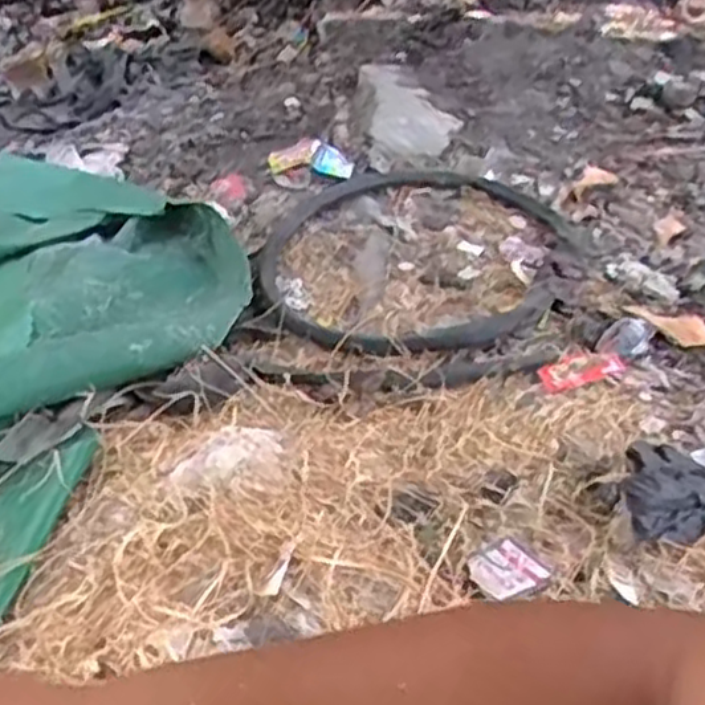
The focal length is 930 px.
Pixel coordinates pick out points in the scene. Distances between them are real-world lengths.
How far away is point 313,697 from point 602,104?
2.060 m

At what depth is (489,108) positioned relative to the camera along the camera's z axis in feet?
7.048

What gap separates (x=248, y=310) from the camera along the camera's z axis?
4.750ft

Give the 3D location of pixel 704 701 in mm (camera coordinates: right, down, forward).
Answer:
(121, 120, 317)

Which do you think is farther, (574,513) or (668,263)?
(668,263)

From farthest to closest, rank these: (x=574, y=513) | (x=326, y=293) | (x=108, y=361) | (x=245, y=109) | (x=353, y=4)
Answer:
(x=353, y=4) > (x=245, y=109) > (x=326, y=293) > (x=108, y=361) > (x=574, y=513)

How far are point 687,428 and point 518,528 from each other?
0.324 m

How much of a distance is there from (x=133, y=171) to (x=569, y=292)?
36.37 inches

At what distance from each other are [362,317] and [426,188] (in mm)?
440

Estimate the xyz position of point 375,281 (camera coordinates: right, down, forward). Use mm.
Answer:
(38, -115, 1518)

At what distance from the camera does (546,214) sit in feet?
5.651

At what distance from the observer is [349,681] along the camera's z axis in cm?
34.2

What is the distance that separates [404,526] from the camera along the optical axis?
1.009m

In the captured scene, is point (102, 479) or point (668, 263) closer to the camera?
point (102, 479)

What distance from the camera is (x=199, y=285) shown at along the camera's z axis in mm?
1536

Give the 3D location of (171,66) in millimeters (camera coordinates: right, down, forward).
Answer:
(-487, -769, 2533)

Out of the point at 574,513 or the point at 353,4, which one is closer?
the point at 574,513

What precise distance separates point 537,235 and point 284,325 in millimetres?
522

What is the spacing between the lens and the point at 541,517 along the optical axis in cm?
106.2

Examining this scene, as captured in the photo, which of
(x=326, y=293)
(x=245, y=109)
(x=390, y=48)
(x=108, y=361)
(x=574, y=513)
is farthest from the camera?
(x=390, y=48)

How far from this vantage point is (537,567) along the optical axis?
0.997m

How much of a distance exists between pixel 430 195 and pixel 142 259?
0.544 m

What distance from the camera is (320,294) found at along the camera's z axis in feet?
4.917
